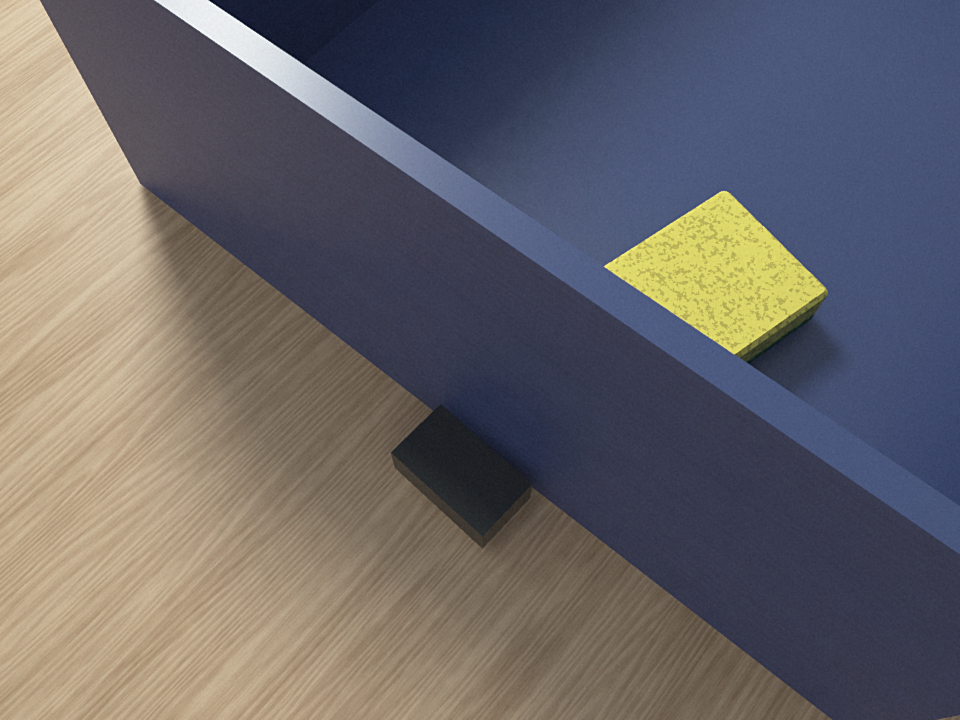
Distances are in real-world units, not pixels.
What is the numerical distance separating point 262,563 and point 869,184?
1.102 feet

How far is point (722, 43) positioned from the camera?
496 mm

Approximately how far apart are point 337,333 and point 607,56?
0.694ft

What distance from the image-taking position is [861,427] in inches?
15.77

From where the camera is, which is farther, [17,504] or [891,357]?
[891,357]

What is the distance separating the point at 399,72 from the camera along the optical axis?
0.488 m

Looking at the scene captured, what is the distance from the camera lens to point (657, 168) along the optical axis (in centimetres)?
46.0

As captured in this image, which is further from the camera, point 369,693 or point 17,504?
point 17,504

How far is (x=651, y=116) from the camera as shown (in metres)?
0.475

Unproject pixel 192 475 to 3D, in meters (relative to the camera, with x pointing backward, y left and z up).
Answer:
(-0.395, 0.122, -0.049)

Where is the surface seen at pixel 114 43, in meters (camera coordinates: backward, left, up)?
(-0.335, 0.132, 0.114)

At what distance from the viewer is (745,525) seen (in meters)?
0.275

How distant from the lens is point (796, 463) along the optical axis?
22.7cm

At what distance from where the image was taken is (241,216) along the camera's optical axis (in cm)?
38.7

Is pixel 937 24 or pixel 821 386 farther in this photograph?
pixel 937 24

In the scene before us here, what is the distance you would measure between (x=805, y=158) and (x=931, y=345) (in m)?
0.112

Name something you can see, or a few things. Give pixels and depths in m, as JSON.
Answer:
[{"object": "block", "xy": [461, 475], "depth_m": 0.375}]

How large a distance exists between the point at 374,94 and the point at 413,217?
0.233 meters
